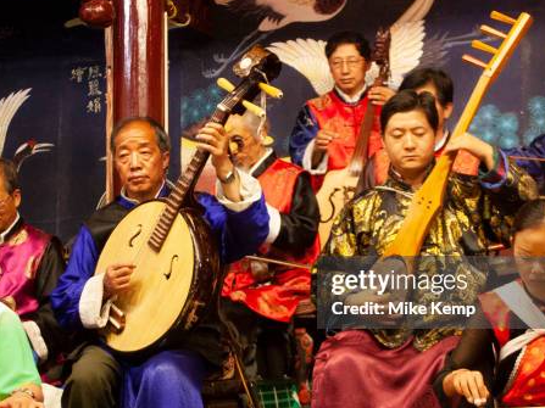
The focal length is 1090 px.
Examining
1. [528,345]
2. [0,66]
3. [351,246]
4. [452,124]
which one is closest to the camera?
[528,345]

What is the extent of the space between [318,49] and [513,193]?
2089 millimetres

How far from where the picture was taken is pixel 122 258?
13.0 feet

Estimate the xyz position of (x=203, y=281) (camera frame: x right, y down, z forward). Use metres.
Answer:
(-0.24, 0.27, 3.74)

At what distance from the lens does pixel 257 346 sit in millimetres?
5192

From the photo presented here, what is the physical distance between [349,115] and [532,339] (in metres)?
2.43

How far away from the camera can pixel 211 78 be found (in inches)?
239

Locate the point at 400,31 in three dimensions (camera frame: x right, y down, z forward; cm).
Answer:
(67, -91, 570)

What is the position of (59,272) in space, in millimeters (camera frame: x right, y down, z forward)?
(-961, 308, 4870)

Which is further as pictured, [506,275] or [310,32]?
[310,32]

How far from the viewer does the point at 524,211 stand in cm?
374

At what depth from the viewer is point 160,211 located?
393cm

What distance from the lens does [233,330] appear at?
15.8 ft

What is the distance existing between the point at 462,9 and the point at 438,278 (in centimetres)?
209

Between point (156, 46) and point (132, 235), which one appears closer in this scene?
point (132, 235)

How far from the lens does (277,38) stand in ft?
19.5

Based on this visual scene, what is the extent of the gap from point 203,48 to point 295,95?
0.65 meters

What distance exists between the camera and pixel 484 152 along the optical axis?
156 inches

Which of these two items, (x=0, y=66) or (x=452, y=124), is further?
(x=0, y=66)

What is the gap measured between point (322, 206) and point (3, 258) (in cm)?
165

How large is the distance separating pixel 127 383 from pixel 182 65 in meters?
2.74

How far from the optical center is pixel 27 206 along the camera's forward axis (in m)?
6.39

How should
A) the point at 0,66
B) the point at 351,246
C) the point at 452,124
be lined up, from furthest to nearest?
the point at 0,66 > the point at 452,124 > the point at 351,246
